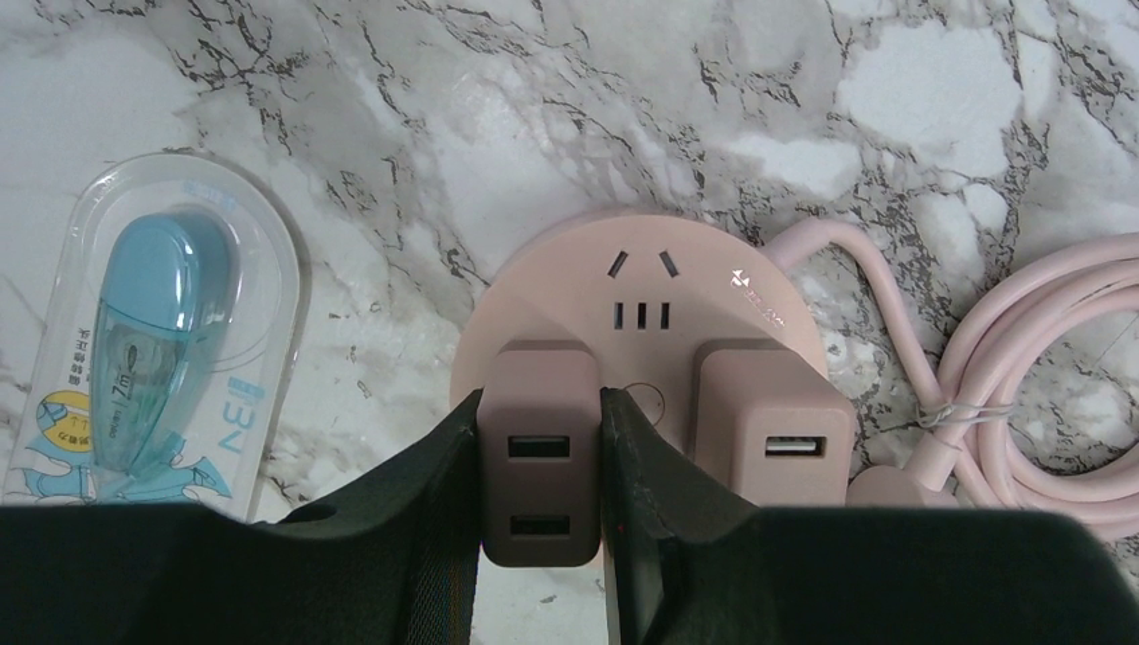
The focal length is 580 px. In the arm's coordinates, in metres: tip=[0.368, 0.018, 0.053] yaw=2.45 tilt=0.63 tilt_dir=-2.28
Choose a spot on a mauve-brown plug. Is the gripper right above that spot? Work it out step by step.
Mauve-brown plug: pixel (541, 458)
Spot straight below the gripper: (546, 401)
Error right in the picture ≈ 0.000 m
Error up in the picture ≈ -0.001 m
Picture right, in the arm's axes = (cos(yaw), sin(yaw)) = (cos(2.45), sin(2.45)) = (-0.770, 0.638)
Picture up, in the arm's axes = (-sin(yaw), cos(yaw)) = (-0.638, -0.770)
Move = error right × picture right + error up × picture up = 0.000 × (-0.770, 0.638) + (-0.001) × (-0.638, -0.770) = (0.001, 0.001) m
Target = tip + move = (0.368, 0.018) + (0.001, 0.001) = (0.369, 0.019) m
Length of the move = √(0.001² + 0.001²) = 0.001 m
Lined up (within 0.02 m)? 0.001 < 0.02, so yes
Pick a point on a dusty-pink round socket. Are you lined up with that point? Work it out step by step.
Dusty-pink round socket: pixel (673, 288)
Spot straight below the gripper: (546, 401)
Error right in the picture ≈ 0.035 m
Error up in the picture ≈ 0.027 m
Picture right, in the arm's axes = (cos(yaw), sin(yaw)) = (cos(2.45), sin(2.45)) = (-0.770, 0.638)
Picture up, in the arm's axes = (-sin(yaw), cos(yaw)) = (-0.638, -0.770)
Move = error right × picture right + error up × picture up = 0.035 × (-0.770, 0.638) + 0.027 × (-0.638, -0.770) = (-0.044, 0.002) m
Target = tip + move = (0.368, 0.018) + (-0.044, 0.002) = (0.324, 0.020) m
Length of the move = √((-0.044)² + 0.002²) = 0.044 m
Lined up (within 0.02 m)? 0.044 ≥ 0.02, so no
